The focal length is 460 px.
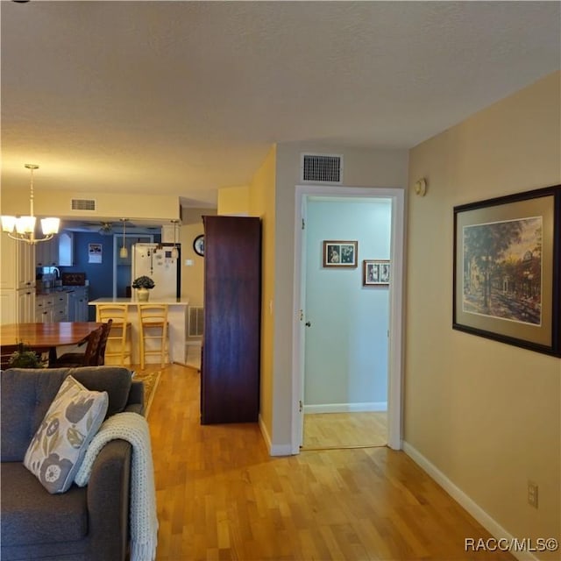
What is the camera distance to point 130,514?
2.02 m

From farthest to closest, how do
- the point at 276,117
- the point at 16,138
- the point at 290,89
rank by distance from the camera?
the point at 16,138
the point at 276,117
the point at 290,89

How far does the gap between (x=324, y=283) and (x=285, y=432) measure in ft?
5.12

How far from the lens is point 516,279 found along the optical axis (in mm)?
2342

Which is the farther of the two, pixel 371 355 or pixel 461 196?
pixel 371 355

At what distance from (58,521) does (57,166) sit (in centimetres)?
354

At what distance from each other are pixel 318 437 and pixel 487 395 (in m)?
1.70

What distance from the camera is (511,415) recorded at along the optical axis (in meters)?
2.37

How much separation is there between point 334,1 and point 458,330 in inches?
80.2

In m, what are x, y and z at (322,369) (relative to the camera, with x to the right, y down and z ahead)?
(0.41, 0.88, 4.52)

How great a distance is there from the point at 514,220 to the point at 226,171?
9.59 feet

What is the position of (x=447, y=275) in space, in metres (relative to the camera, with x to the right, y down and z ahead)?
(1.11, -0.03, 3.02)

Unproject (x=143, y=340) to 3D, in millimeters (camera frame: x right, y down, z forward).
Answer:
(-1923, 842, 6379)

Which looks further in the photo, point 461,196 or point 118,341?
point 118,341

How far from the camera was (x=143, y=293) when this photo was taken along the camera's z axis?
22.3ft

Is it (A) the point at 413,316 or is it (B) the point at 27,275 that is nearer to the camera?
(A) the point at 413,316

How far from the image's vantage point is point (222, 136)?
10.7ft

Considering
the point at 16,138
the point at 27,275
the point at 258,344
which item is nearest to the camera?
the point at 16,138

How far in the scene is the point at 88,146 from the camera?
143 inches

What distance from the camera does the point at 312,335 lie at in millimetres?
4492

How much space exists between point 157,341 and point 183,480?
3832mm

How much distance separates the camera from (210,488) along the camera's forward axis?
116 inches

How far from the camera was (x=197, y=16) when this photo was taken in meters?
1.67
